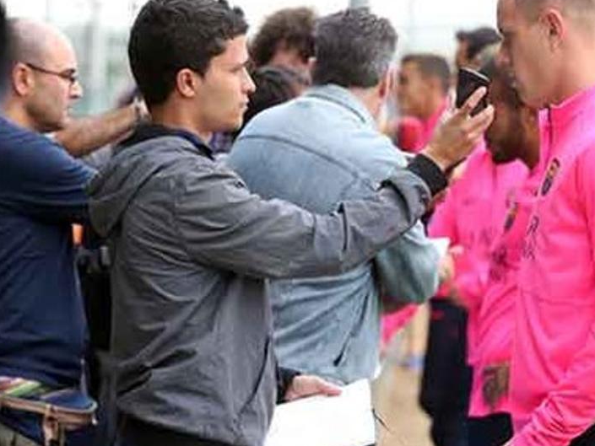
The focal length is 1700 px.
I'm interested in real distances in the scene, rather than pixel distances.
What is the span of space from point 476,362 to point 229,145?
113cm

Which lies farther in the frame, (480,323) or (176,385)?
(480,323)

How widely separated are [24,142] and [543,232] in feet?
4.75

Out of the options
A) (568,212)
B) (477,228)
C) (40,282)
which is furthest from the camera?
(477,228)

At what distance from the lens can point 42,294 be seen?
175 inches

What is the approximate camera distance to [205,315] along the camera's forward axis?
3.60m

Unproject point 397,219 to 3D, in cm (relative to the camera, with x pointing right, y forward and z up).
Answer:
(21, 364, 1)

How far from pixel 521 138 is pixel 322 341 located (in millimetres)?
1123

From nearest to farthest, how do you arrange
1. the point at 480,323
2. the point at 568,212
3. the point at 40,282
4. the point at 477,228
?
the point at 568,212
the point at 40,282
the point at 480,323
the point at 477,228

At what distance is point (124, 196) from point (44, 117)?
104 centimetres

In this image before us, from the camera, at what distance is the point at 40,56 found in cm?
458

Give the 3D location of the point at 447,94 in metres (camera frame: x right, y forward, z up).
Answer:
(0.79, 8.89, 0.67)

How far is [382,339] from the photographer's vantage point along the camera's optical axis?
20.4ft

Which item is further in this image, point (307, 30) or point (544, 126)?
point (307, 30)

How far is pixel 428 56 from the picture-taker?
902 centimetres

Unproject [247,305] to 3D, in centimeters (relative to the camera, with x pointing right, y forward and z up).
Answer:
(-11, 368, -18)

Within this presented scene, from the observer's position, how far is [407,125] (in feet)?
31.7

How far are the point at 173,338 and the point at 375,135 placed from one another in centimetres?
120

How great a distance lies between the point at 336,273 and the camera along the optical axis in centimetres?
369

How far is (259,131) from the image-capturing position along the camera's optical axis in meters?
4.63

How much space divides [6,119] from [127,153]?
0.91 m

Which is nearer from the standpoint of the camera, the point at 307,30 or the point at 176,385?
the point at 176,385

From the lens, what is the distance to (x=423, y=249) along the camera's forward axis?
15.0ft
